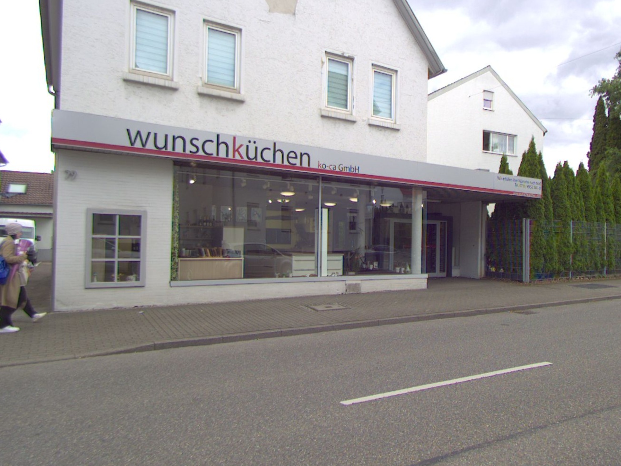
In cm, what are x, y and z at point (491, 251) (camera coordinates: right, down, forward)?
(666, 65, 1664)

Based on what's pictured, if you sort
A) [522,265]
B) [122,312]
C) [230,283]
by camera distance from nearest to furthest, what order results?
[122,312], [230,283], [522,265]

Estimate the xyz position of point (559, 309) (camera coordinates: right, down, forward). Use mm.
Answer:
(5622, 1651, 10036)

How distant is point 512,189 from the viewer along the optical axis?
1445cm

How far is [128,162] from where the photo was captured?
975cm

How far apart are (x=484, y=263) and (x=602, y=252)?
520cm

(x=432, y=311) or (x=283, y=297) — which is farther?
(x=283, y=297)

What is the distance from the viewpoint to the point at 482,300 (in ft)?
35.1

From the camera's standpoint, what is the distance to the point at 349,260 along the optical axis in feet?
48.8

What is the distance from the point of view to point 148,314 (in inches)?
342

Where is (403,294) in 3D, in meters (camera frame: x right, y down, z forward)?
(2.32, 1.46, 11.39)

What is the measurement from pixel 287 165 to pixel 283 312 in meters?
3.36

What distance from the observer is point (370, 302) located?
10343 millimetres

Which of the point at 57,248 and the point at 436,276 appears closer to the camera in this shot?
the point at 57,248

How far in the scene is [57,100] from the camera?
9256 millimetres

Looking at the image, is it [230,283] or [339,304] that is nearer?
[339,304]

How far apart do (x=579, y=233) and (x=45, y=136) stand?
17134mm

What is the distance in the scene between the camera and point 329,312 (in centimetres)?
921

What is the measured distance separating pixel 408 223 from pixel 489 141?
71.3 feet

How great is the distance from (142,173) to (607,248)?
57.2 feet

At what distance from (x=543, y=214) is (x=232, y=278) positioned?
11.4m

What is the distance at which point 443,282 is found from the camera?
546 inches

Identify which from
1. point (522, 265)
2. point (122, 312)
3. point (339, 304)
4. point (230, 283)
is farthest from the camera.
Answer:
point (522, 265)
